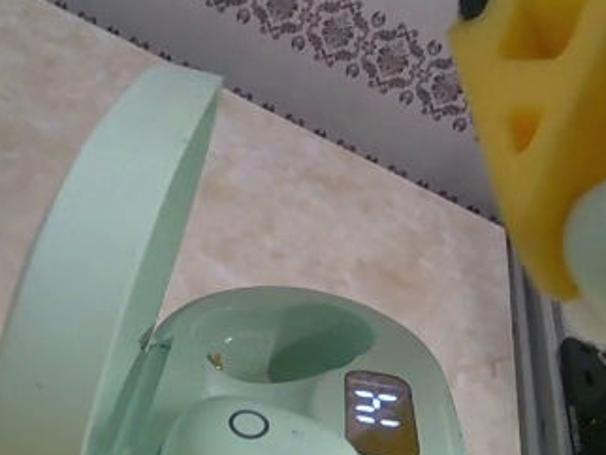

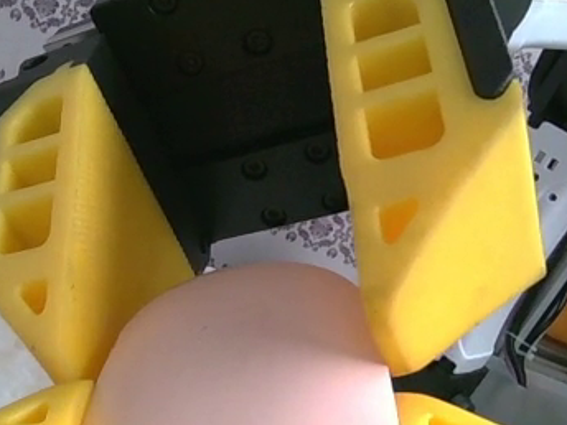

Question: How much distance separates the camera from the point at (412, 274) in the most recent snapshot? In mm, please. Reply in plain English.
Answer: The point at (412, 274) in the most recent snapshot is at a depth of 83 mm.

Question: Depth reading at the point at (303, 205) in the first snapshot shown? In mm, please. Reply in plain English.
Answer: The distance from the camera to the point at (303, 205) in the first snapshot shown is 585 mm.

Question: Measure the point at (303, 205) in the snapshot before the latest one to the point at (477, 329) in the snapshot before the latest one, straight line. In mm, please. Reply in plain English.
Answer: Between the point at (303, 205) in the snapshot before the latest one and the point at (477, 329) in the snapshot before the latest one, the distance is 162 mm.

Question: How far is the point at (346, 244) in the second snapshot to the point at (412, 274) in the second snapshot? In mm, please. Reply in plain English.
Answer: The estimated distance from the point at (412, 274) in the second snapshot to the point at (346, 244) in the second snapshot is 781 mm.

